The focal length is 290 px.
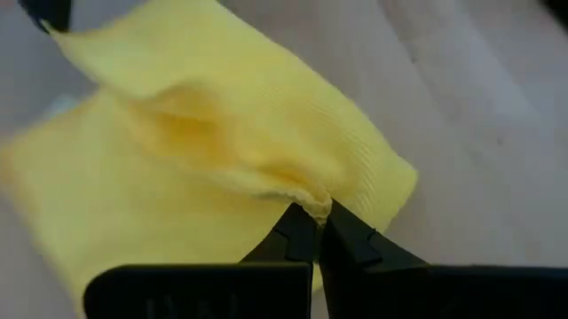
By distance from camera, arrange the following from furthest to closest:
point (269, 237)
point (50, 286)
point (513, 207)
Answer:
point (50, 286)
point (513, 207)
point (269, 237)

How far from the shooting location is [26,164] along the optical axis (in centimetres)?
19.2

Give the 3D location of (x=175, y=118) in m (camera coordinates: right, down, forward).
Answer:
(-0.062, -0.024, 0.159)

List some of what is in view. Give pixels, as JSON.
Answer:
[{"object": "yellow towel", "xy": [222, 141]}]

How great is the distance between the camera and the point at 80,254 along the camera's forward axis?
0.165 meters

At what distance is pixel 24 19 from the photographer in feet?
0.811

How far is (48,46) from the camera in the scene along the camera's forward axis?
0.759 ft

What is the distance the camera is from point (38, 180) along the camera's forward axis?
0.610 ft

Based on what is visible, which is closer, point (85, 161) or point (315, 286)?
point (315, 286)

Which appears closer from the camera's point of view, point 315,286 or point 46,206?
point 315,286

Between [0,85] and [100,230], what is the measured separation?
0.163 meters

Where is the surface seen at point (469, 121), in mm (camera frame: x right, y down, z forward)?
(104, -23, 163)

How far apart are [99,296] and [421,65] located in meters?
0.195

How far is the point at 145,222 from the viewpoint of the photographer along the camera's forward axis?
6.52 inches

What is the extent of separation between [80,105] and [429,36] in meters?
0.243

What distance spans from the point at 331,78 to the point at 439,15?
86 millimetres

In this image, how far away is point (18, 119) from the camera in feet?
0.689

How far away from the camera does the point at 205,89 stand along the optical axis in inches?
5.47
